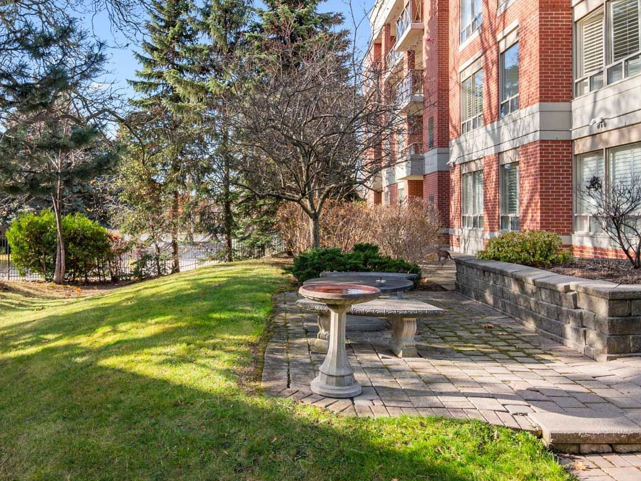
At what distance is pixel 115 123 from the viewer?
339 inches

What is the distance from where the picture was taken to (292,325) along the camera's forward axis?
7.54 m

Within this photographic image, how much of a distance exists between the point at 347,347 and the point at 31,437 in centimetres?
351

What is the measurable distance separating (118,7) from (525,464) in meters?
6.87

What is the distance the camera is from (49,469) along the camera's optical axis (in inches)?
154

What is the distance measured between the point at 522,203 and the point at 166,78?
14.2m

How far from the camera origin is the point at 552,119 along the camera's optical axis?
13538 millimetres

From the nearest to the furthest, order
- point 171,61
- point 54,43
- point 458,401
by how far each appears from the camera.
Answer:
point 458,401 → point 54,43 → point 171,61

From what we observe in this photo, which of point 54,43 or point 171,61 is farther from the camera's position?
point 171,61

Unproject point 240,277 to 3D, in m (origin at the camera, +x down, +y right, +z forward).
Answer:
(0.83, -1.85, 12.00)

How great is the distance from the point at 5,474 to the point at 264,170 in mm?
9706

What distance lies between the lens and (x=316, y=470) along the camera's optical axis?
3.59 meters

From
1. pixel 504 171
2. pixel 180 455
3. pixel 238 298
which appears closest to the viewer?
pixel 180 455

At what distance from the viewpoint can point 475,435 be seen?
397 cm

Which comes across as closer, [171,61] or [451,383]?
[451,383]

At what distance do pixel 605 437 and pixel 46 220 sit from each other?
17.3 metres

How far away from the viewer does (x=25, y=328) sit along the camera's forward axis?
9.13 meters

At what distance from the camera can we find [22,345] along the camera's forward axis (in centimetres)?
784

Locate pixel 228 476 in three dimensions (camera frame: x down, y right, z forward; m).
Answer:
(1.58, -0.63, 3.57)

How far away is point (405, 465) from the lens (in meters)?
3.61

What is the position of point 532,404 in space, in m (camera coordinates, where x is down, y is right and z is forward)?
(1.36, 1.76, 4.63)

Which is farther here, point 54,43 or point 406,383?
point 54,43

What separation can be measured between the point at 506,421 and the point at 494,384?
3.08ft
